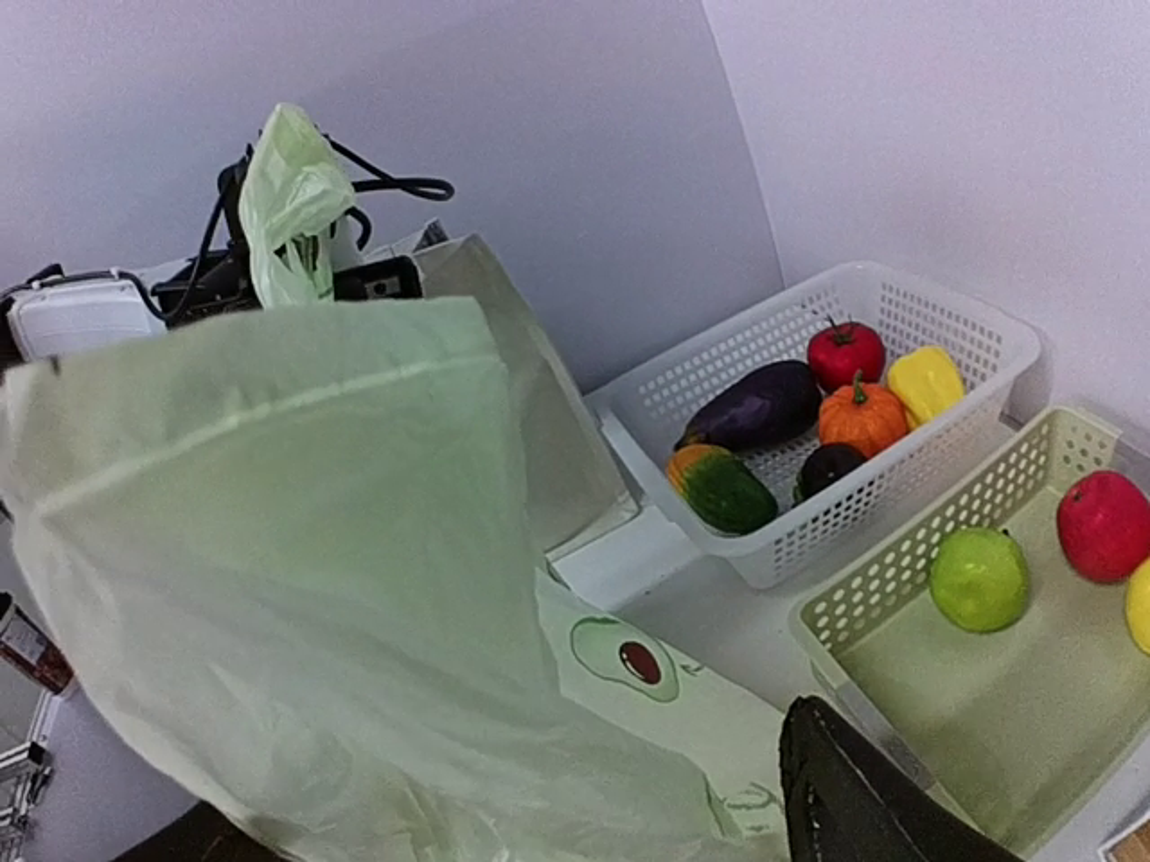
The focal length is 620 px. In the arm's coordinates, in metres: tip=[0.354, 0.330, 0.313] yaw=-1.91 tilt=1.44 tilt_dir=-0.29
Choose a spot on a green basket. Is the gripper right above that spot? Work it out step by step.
Green basket: at (1008, 722)
Going straight down, the gripper lands: below the image
Offset right in the image ≈ 0.188 m
Offset up in the image ≈ 0.086 m
Image right, in the arm's axes = (cos(yaw), sin(yaw)) = (cos(-1.91), sin(-1.91)) = (-0.333, -0.943)
Image up, in the arm's axes = (-sin(yaw), cos(yaw)) = (0.943, -0.333)
Move = offset right * image right + offset up * image up = 0.188 * (-0.333, -0.943) + 0.086 * (0.943, -0.333) = (0.018, -0.206) m
Target = tip + move = (0.354, 0.330) + (0.018, -0.206) = (0.372, 0.124) m
Length of the move = sqrt(0.018^2 + (-0.206)^2) = 0.207 m
Lined up (within 0.02 m)? 0.207 >= 0.02, so no
